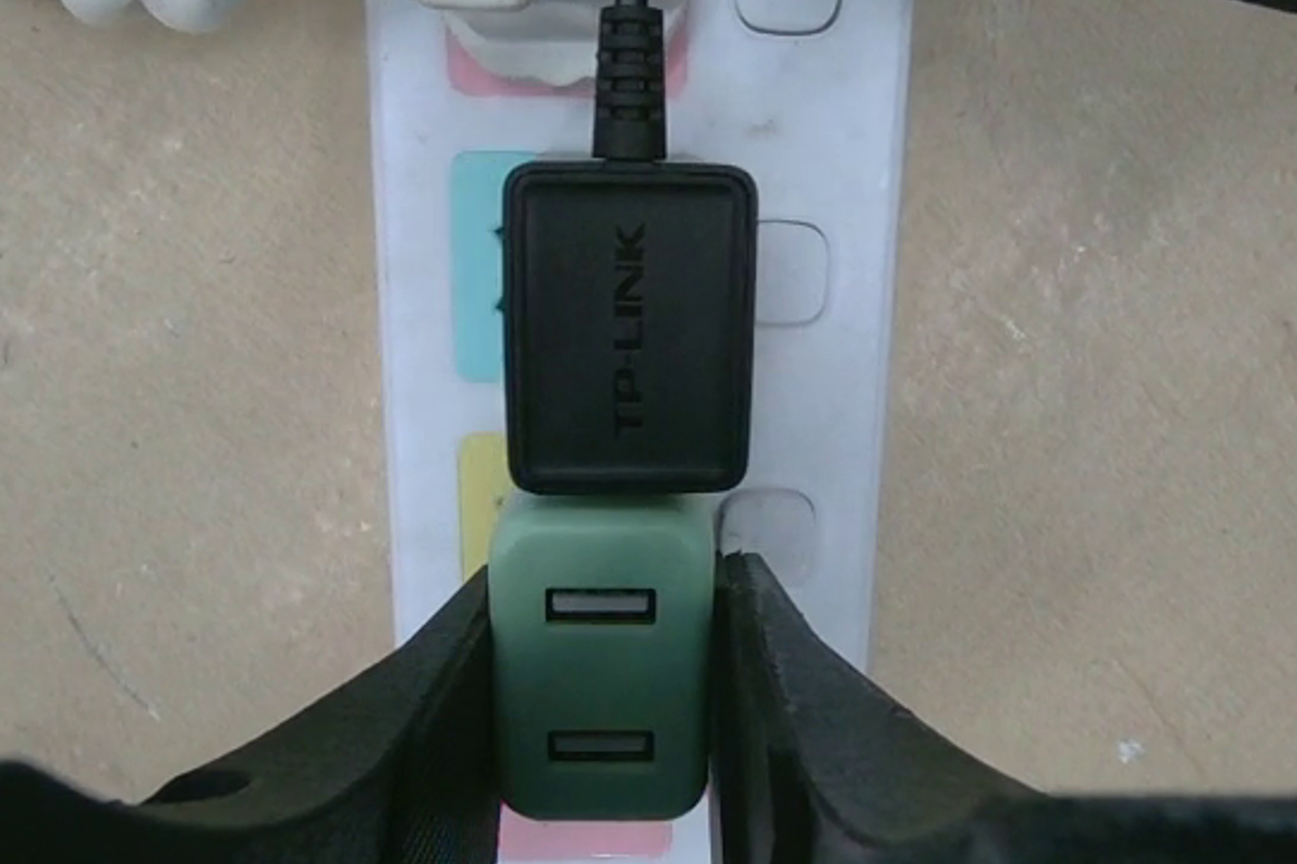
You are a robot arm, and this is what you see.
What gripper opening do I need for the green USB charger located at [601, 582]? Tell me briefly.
Around 2.4 cm across.
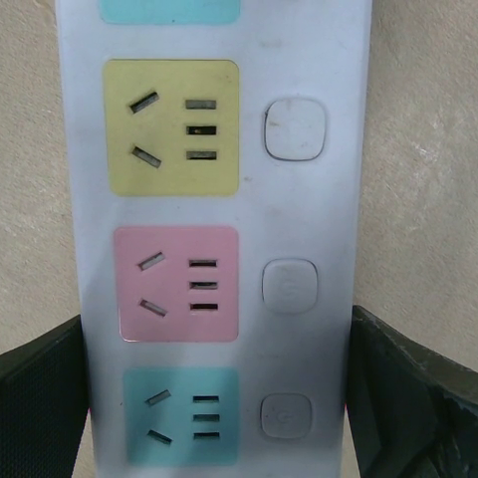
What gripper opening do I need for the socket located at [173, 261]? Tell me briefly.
Around 3.3 cm across.
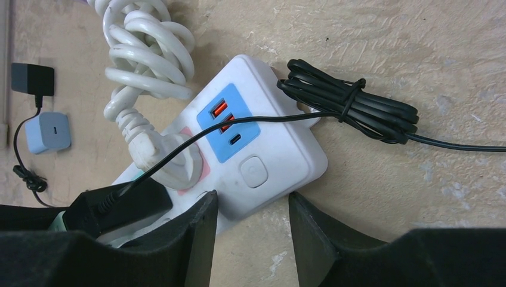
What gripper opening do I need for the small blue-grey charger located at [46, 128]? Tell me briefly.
Around 4.6 cm across.
